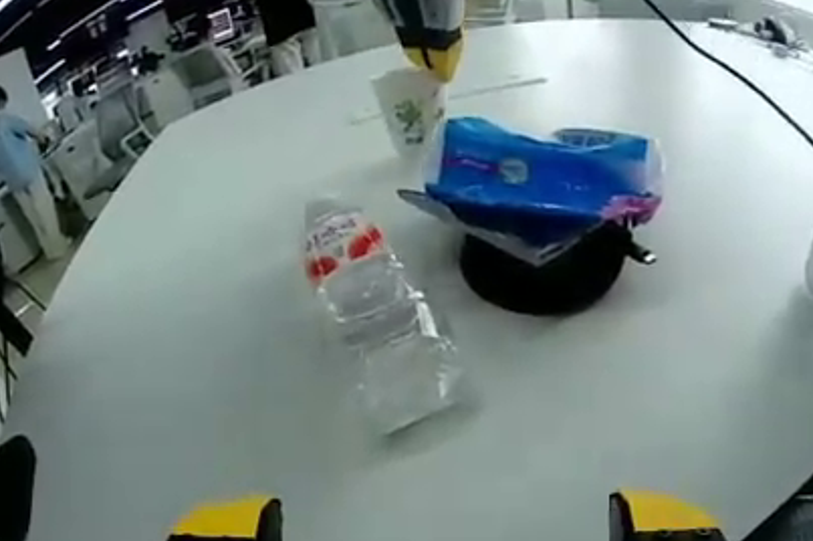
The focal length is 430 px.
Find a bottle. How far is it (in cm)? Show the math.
Pixel: (380, 315)
Edges: (332, 325), (416, 290)
Span in the image = sqrt((416 - 332)**2 + (325 - 290)**2) = 91 px
Real span ~ 4.4 cm
Distance = focal length * real span / span in the image = 430 * 4.4 / 91 = 20.8 cm
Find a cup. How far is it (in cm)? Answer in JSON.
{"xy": [412, 95], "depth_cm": 34.3}
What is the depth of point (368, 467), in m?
0.189
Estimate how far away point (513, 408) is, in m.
0.201
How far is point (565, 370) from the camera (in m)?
0.211
